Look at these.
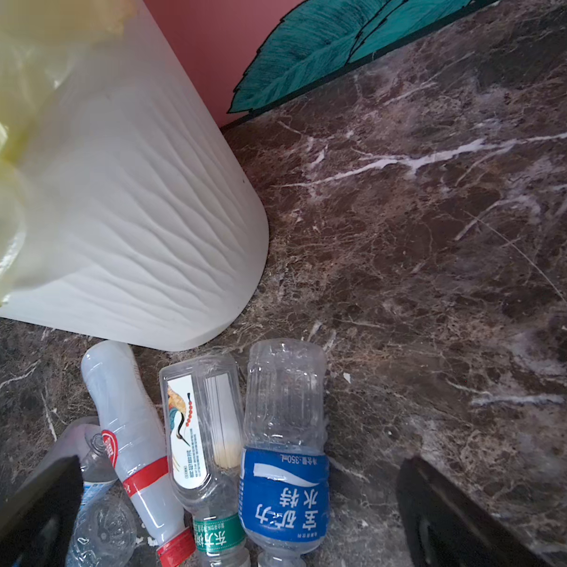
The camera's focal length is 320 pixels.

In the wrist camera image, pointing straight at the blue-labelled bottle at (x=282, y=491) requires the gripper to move down.
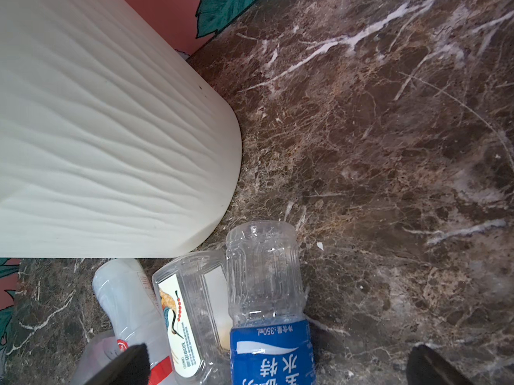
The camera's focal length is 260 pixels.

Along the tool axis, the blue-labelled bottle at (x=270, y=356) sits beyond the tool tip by 5.4 cm.
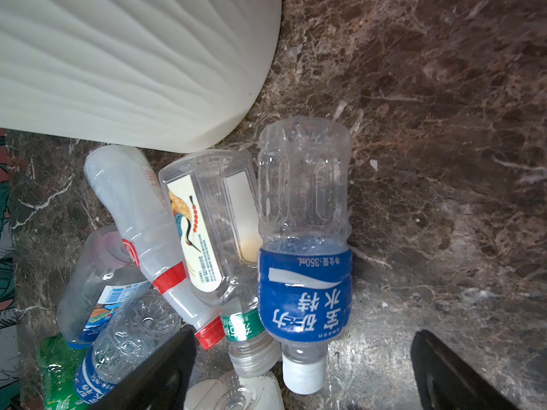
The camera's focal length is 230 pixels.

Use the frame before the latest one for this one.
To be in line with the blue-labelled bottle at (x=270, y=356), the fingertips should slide 0.5 cm to the left.
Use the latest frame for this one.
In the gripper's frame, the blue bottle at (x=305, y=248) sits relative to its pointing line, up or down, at 1.1 cm up.
